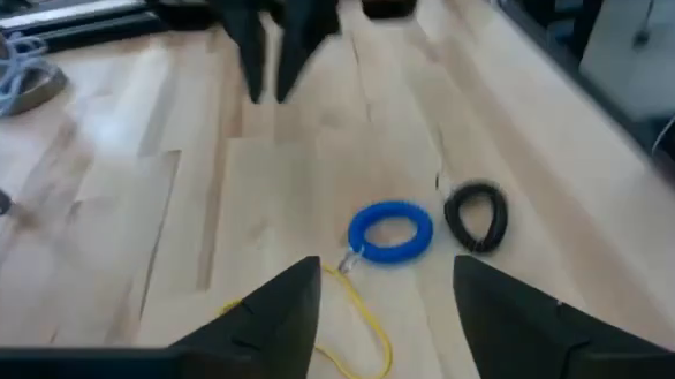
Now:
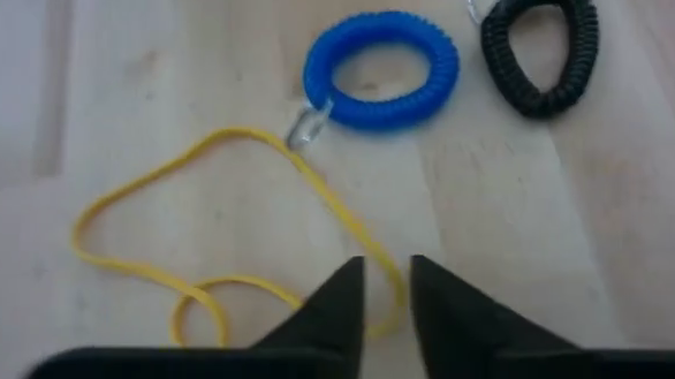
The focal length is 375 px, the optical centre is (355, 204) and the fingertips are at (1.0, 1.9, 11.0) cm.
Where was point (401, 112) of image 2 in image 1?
[402, 252]
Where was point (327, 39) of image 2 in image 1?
[362, 214]
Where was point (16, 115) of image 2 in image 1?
[187, 256]
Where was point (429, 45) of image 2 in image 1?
[416, 217]
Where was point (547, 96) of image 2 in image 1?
[482, 242]
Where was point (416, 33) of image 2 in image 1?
[409, 211]
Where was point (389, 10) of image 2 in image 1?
[395, 199]
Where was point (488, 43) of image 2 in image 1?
[448, 215]
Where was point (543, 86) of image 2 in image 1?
[480, 237]
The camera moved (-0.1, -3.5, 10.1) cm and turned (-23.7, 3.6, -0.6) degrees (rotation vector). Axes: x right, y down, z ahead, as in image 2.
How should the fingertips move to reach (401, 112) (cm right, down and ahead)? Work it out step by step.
In image 1: (402, 252)
Lens distortion: small, but the shift is too small to rely on once the turn is undone
Estimated depth ≈ 12.9 cm
Right of the camera = (x − centre x) × depth ÷ focal length = (401 − 355) × 12.9 ÷ 375 = 1.6 cm
Down from the camera = (y − centre y) × depth ÷ focal length = (112 − 204) × 12.9 ÷ 375 = -3.2 cm
Offset = (right, down, depth) − fingertips = (1.6, -3.2, 12.9) − (1.0, 1.9, 11.0) = (0.6, -5.1, 1.9) cm
Between the fingers? no
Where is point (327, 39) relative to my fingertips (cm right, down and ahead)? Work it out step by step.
In image 1: (362, 214)
Lens distortion: small, but the shift is too small to rely on once the turn is undone
Estimated depth ≈ 13.9 cm
Right of the camera = (x − centre x) × depth ÷ focal length = (327 − 355) × 13.9 ÷ 375 = -1.0 cm
Down from the camera = (y − centre y) × depth ÷ focal length = (39 − 204) × 13.9 ÷ 375 = -6.1 cm
Offset = (right, down, depth) − fingertips = (-1.0, -6.1, 13.9) − (1.0, 1.9, 11.0) = (-2.0, -8.0, 2.9) cm
Between the fingers? no
